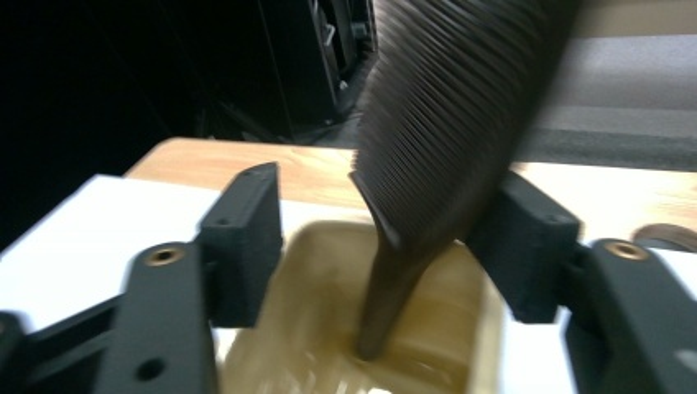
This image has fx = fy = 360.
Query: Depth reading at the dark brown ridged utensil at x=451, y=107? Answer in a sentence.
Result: The depth is 7.8 centimetres.
